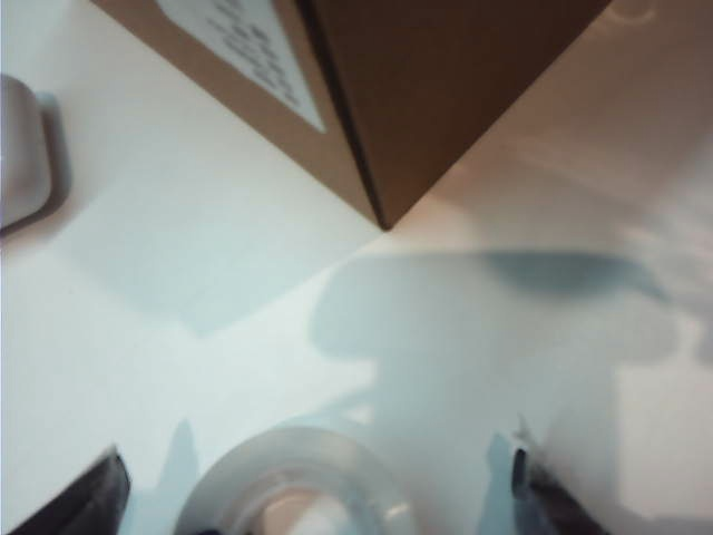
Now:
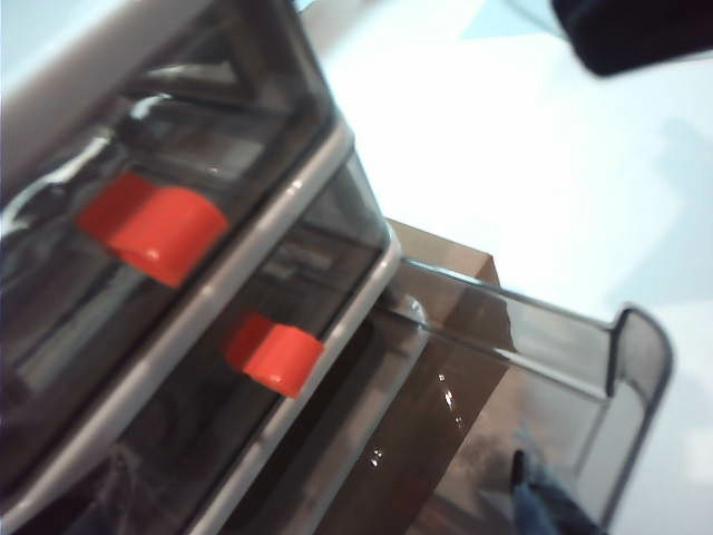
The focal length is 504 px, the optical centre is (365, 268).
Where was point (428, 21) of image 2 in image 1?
out of view
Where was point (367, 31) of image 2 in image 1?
out of view
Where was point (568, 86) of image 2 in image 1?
out of view
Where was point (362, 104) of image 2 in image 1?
out of view
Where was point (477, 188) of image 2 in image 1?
out of view
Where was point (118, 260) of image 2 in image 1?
out of view
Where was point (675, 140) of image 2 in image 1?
out of view
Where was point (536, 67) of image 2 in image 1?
out of view
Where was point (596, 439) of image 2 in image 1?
out of view
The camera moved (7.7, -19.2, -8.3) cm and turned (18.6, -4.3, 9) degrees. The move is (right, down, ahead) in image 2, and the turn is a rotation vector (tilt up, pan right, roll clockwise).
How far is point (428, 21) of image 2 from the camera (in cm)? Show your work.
Same point in image 1: out of view, so can't triangulate
Depth by eye ≈ 56.1 cm
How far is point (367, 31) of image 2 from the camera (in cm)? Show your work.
Same point in image 1: out of view, so can't triangulate
Depth by eye ≈ 59.4 cm
